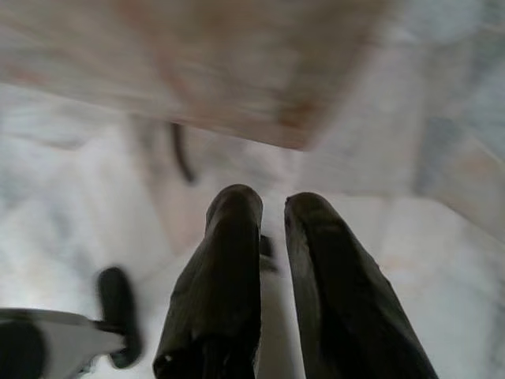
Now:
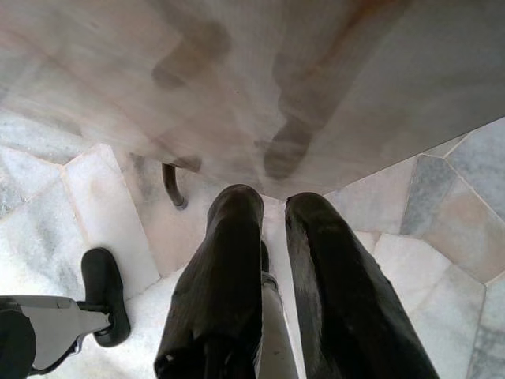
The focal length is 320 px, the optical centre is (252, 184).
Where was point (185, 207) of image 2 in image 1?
[194, 183]
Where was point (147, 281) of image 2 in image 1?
[162, 260]
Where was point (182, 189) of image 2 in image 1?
[191, 165]
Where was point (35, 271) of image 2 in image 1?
[51, 257]
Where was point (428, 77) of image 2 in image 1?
out of view
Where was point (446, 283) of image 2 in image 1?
[463, 243]
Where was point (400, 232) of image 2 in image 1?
[412, 194]
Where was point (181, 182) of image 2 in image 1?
[189, 159]
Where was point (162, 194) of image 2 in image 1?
[173, 171]
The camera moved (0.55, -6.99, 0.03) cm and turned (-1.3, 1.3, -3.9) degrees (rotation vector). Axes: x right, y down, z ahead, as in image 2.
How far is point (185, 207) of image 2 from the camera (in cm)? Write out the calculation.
Match in image 1: (194, 183)
Lens distortion: small
With the camera's turn undone = (194, 183) rotated by (1.3, -1.3, 3.9) degrees = (187, 172)
Parallax in y = 172 - 207 = -35 px
Pixels from centre = 172 - 184 = -12 px
Depth = (focal length · move down - pixels from centre · move ahead) / parallax = (320 · (-6.99) - (-12) · 0.03) / (-35) = (-2236.8 - (-0.36)) / (-35) = -2236.44 / (-35) = 63.9 cm
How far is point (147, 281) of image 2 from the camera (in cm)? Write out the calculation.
Match in image 1: (162, 260)
Lens distortion: small
With the camera's turn undone = (162, 260) rotated by (1.3, -1.3, 3.9) degrees = (150, 246)
Parallax in y = 246 - 281 = -35 px
Pixels from centre = 246 - 184 = 62 px
Depth = (focal length · move down - pixels from centre · move ahead) / parallax = (320 · (-6.99) - 62 · 0.03) / (-35) = (-2236.8 - 1.86) / (-35) = -2238.66 / (-35) = 64.0 cm
